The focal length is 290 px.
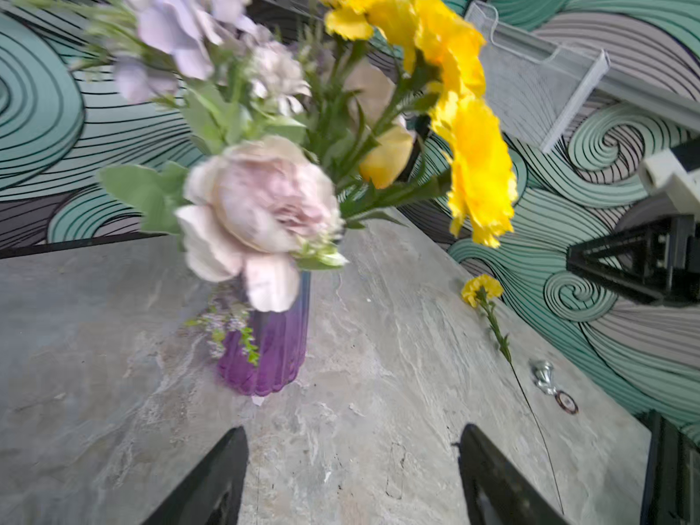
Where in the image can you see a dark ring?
[566,400]

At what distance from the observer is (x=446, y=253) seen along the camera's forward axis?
0.748 metres

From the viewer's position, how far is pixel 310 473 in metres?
0.312

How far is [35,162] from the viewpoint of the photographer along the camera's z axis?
380 millimetres

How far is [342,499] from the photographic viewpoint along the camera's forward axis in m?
0.303

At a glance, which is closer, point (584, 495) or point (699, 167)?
point (699, 167)

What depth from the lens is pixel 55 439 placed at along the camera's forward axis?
27.1 cm

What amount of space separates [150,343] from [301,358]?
18.6 centimetres

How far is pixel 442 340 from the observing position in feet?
1.698

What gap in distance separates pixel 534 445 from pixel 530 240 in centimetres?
40.9

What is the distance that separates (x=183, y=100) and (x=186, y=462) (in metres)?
0.304

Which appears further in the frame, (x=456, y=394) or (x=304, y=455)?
(x=456, y=394)

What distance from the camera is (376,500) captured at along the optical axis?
1.024 ft

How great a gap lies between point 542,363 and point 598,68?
47.2 centimetres

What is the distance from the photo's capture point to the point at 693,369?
51.5cm

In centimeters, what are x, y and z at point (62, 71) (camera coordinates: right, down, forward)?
(-33.6, -21.0, 35.1)

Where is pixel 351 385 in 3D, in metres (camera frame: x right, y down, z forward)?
(0.002, 0.159, 0.402)

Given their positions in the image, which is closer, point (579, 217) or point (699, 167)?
point (699, 167)
